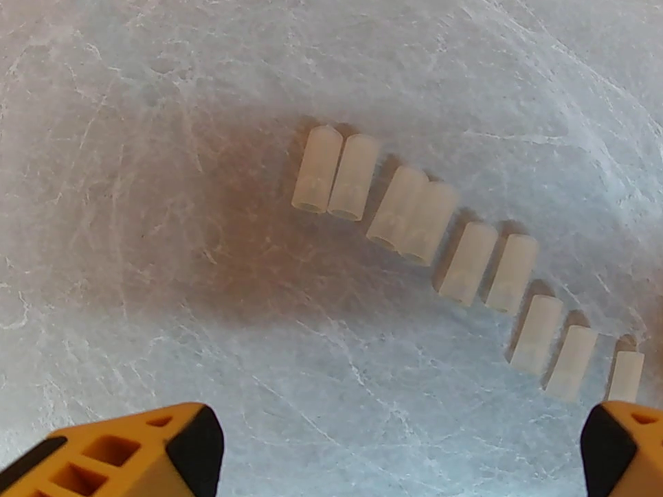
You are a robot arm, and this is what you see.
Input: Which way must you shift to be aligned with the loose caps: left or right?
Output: Right
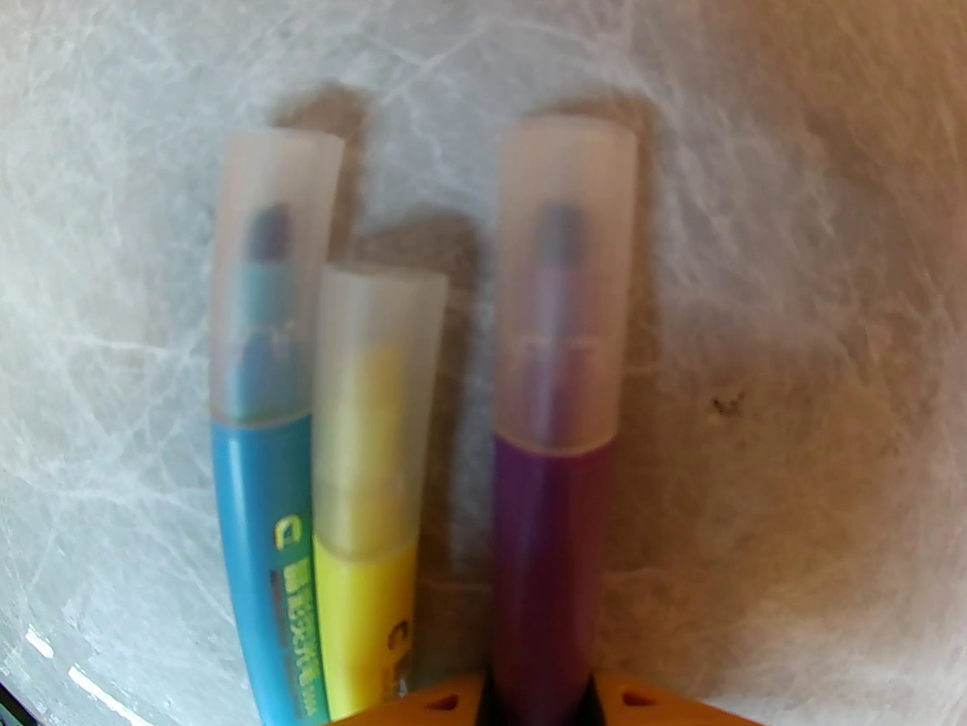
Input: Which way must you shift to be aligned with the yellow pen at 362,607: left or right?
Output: Left
